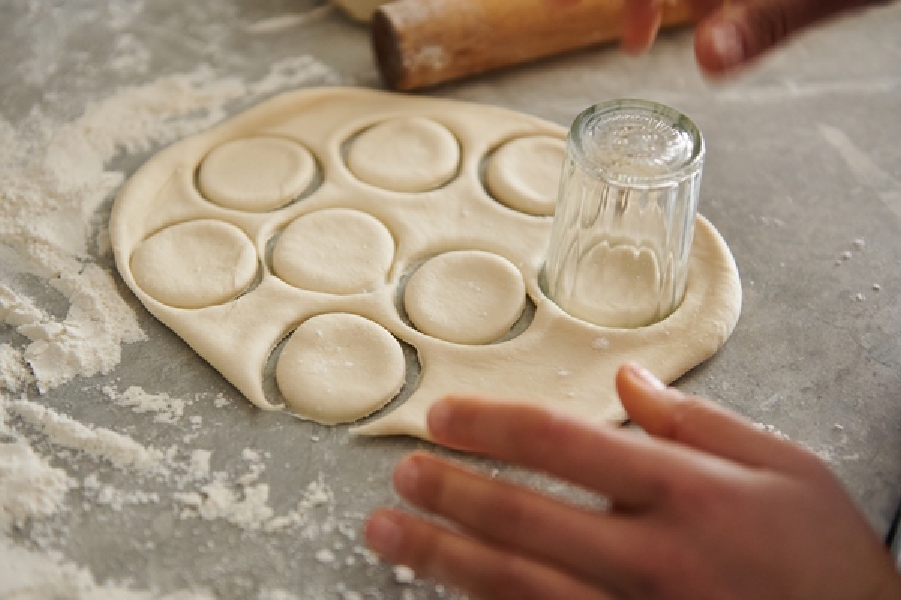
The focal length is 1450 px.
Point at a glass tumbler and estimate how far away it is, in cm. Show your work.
Location: (624, 213)
Edge pixels: (606, 324), (645, 102)
Apparent span = sqrt((645 - 606)**2 + (324 - 102)**2) = 225 px
True span ~ 10.4 cm
Distance = focal length * true span / apparent span = 1450 * 10.4 / 225 = 67.0 cm
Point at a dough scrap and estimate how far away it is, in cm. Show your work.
Location: (416, 236)
Edge pixels: (119, 200), (721, 339)
Apparent span = sqrt((721 - 119)**2 + (339 - 200)**2) = 618 px
True span ~ 29.7 cm
Distance = focal length * true span / apparent span = 1450 * 29.7 / 618 = 69.7 cm
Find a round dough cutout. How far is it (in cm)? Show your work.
Location: (339, 368)
Edge pixels: (276, 378), (404, 357)
Apparent span = sqrt((404 - 276)**2 + (378 - 357)**2) = 130 px
True span ~ 5.8 cm
Distance = focal length * true span / apparent span = 1450 * 5.8 / 130 = 64.7 cm
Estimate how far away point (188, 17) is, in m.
0.888
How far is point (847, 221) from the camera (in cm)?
75.3
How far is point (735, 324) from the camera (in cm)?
68.6
